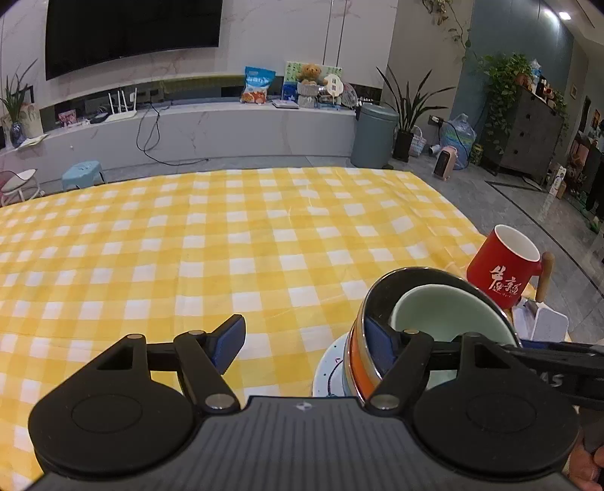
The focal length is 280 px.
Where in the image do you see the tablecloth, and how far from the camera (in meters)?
[188, 257], 0.333 meters

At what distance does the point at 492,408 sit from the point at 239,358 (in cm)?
22.6

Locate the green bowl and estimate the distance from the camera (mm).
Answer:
(441, 313), 176 mm

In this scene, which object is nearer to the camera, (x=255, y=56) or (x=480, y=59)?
(x=255, y=56)

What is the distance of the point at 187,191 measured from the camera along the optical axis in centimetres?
45.6

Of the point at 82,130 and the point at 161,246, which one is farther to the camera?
the point at 82,130

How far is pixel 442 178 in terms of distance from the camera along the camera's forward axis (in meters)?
1.717

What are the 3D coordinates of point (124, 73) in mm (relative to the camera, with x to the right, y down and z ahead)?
(-1113, -1111, 1221)

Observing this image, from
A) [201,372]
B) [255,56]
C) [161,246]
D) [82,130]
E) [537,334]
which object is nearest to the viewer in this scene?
[201,372]

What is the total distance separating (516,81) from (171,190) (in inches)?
107.17

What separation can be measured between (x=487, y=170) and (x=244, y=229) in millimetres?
2631

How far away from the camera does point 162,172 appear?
1383 mm

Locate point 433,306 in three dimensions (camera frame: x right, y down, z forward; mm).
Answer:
(89, 38, 175)

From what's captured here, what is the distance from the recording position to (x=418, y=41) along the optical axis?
1.503 meters

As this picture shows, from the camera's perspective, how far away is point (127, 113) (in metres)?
1.307

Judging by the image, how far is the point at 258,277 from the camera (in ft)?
1.054

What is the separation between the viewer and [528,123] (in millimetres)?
1775

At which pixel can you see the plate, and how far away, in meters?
(328, 370), 0.221 meters

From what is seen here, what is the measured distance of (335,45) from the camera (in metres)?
1.477

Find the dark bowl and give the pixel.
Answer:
(358,355)

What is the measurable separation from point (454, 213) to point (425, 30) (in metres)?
1.910
